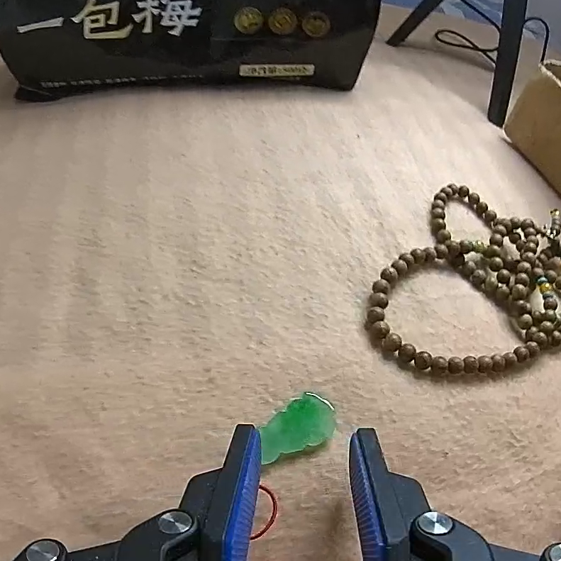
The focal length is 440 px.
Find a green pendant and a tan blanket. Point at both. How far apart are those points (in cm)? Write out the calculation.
Green pendant: pixel (306, 424), depth ~ 13.9 cm
Tan blanket: pixel (3, 321), depth ~ 13.9 cm
Difference in the image plane ~ 12.0 cm
Depth difference = 13.9 - 13.9 = 0.0 cm
Straight-line distance = sqrt(difference in the image plane**2 + depth difference**2) = sqrt(12.0**2 + 0.0**2) = 12.0 cm
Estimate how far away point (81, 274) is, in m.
0.15
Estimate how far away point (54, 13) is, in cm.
17.3
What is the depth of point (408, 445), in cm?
14.1
